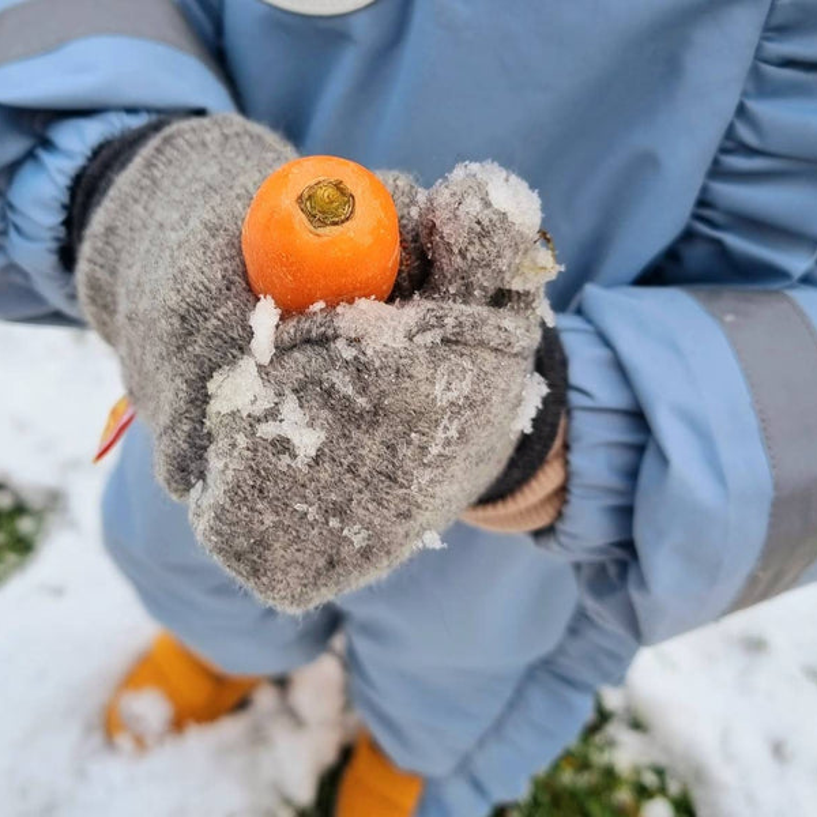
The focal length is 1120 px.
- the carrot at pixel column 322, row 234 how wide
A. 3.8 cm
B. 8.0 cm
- A
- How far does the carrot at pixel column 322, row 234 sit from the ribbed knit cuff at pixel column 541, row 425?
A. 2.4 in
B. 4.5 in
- B
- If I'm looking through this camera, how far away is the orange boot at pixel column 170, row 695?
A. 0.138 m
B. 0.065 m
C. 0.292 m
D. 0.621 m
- D
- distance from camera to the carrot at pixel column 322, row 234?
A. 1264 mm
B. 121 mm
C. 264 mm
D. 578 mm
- C
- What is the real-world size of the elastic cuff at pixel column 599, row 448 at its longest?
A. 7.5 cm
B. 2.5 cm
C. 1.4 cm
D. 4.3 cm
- A
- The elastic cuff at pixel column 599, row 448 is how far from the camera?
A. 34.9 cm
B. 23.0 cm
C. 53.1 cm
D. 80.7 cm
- A
